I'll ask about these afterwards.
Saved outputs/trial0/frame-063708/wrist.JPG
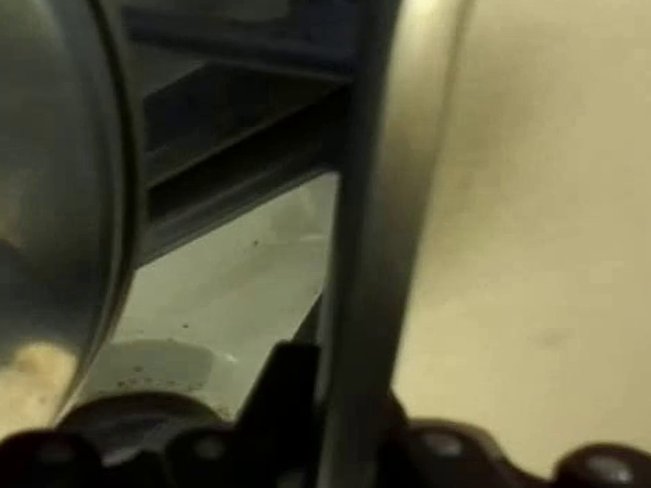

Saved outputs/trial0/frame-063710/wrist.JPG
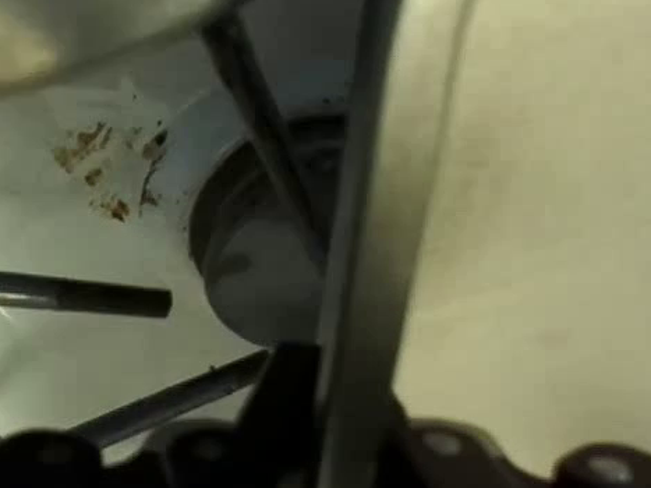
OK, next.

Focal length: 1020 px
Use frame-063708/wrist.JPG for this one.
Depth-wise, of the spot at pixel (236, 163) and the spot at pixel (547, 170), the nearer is the spot at pixel (547, 170).
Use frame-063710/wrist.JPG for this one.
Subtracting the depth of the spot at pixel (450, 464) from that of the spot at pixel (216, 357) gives 16.0 cm.
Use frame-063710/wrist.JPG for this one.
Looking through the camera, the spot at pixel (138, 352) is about 27.9 cm away.
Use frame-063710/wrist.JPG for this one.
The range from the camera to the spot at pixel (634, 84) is 15.3 cm.
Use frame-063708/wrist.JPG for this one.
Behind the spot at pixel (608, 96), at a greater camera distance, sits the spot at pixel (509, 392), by 3.2 cm.
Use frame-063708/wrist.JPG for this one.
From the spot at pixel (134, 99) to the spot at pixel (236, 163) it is 10.9 cm.
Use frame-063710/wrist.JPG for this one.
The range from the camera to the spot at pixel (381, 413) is 13.7 cm.
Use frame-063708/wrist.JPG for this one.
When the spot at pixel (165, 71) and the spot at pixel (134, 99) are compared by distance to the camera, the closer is the spot at pixel (134, 99).
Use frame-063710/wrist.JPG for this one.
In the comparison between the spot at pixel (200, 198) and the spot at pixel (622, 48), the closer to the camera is the spot at pixel (622, 48).
